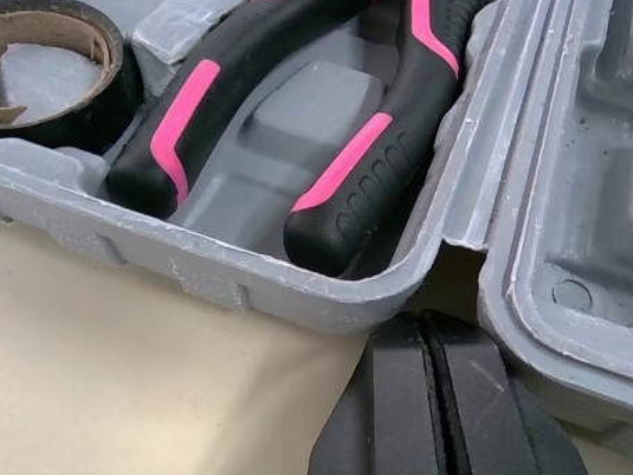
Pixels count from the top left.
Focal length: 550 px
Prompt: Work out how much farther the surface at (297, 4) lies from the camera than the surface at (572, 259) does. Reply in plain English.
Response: Subtracting the depth of the surface at (572, 259) from that of the surface at (297, 4) gives 2.2 cm.

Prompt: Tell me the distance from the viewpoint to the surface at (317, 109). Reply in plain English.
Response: The distance between the camera and the surface at (317, 109) comes out to 11.8 cm.

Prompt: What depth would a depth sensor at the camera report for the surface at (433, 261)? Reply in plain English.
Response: The distance between the lens and the surface at (433, 261) is 8.3 cm.

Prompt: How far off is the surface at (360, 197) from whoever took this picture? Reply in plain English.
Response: Along the camera's viewing axis, the surface at (360, 197) is 9.1 cm out.

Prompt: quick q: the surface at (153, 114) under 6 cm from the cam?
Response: No.

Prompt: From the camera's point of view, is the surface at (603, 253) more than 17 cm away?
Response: No.

